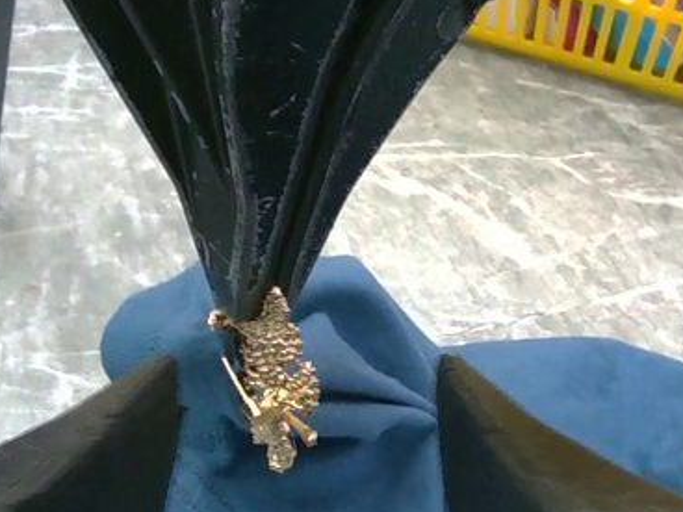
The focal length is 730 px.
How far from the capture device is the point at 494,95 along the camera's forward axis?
50.9 centimetres

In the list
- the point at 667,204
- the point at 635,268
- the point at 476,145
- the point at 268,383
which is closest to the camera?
the point at 268,383

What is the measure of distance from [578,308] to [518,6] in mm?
227

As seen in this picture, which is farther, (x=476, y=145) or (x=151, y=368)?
(x=476, y=145)

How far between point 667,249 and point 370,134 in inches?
13.66

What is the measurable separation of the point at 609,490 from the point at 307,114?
0.063 m

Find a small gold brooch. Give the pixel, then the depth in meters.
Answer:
(275, 377), 0.143 meters

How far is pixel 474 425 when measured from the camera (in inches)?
4.12

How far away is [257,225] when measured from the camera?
0.122 meters

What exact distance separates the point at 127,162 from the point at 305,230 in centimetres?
38.8

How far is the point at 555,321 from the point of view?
384mm

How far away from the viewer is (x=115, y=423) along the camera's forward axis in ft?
0.336

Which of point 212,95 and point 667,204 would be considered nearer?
point 212,95

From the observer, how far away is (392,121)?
4.53 inches

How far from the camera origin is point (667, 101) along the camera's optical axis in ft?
1.622

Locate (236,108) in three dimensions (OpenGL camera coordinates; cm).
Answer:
(-1.4, 1.9, -9.7)

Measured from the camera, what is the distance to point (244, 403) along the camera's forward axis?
5.83 inches

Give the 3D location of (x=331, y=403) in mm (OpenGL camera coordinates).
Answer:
(-3, -39, -194)
